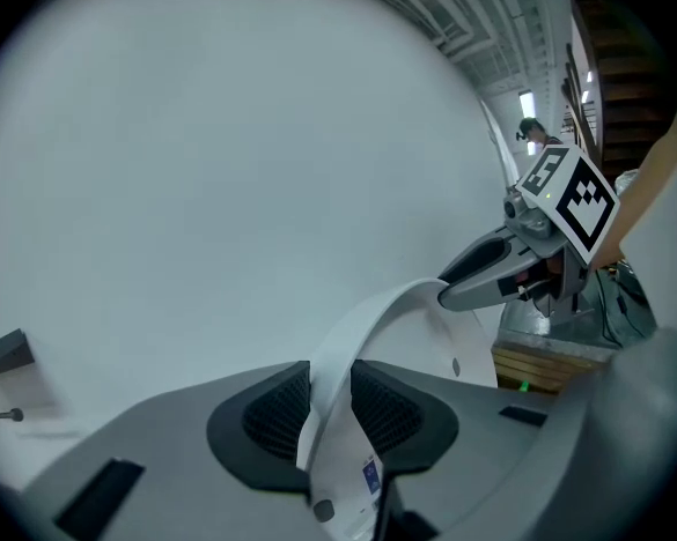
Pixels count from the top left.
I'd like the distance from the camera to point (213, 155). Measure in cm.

Approximately 15.8 cm.

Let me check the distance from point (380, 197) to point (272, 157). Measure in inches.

Approximately 7.4 in.

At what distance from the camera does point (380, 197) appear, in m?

Approximately 0.296 m.

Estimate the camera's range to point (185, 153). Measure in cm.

Approximately 14.0 cm.

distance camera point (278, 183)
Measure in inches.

Approximately 8.0 in.

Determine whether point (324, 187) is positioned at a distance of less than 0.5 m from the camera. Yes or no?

Yes.

